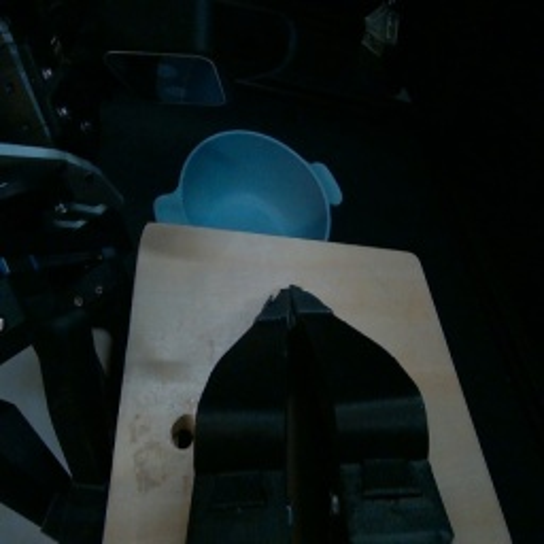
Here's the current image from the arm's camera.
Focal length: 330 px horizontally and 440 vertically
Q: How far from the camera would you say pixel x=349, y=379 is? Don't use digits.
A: eight centimetres
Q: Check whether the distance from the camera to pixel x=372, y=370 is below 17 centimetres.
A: yes
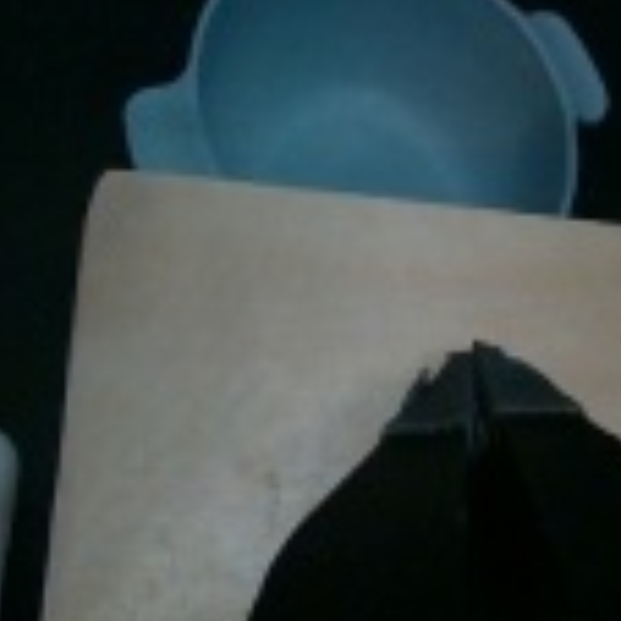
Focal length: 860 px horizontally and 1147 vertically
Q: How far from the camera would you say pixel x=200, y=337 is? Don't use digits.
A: sixteen centimetres
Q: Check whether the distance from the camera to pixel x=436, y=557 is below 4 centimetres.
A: no
